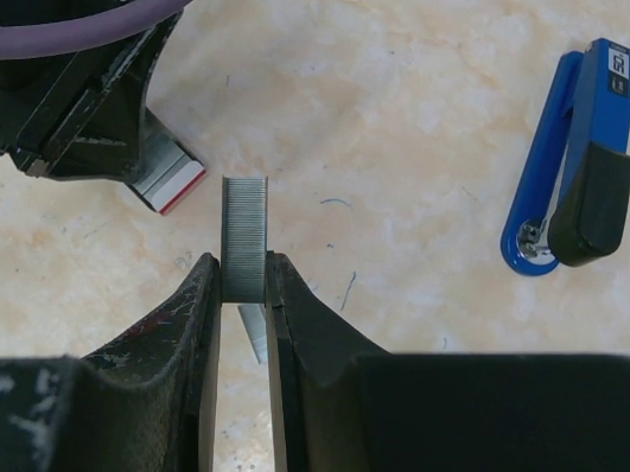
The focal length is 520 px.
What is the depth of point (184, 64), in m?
0.333
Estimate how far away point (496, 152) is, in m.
0.333
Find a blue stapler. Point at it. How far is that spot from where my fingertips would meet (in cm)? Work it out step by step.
Where the fingertips would meet: pixel (247, 264), depth ≈ 14.9 cm
Blue stapler: pixel (580, 139), depth ≈ 28.9 cm
Forward = object depth - fingertip depth = 28.9 - 14.9 = 14.0 cm
Right of the fingertips ≈ 18.5 cm
Down from the fingertips ≈ -5.1 cm
Straight-line distance = √(forward² + right² + down²) = √(14.0² + 18.5² + (-5.1)²) = 23.8 cm
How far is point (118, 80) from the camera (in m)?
0.216
